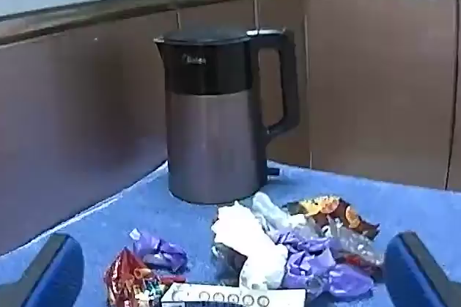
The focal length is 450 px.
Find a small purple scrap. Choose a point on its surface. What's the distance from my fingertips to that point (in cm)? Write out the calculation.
Where the fingertips would meet: pixel (232, 229), depth: about 13.1 cm
Small purple scrap: pixel (160, 254), depth: about 49.2 cm
Ahead = object depth - fingertip depth = 49.2 - 13.1 = 36.1 cm
Right of the fingertips: about -8.2 cm
Down from the fingertips: about 12.7 cm
Distance = sqrt(ahead^2 + right^2 + down^2) = sqrt(36.1^2 + (-8.2)^2 + 12.7^2) = 39.1 cm
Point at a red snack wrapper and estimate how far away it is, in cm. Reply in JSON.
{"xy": [136, 291], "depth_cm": 41.1}
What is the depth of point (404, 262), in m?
0.103
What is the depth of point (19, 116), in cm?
54.3
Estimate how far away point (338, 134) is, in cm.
134.9
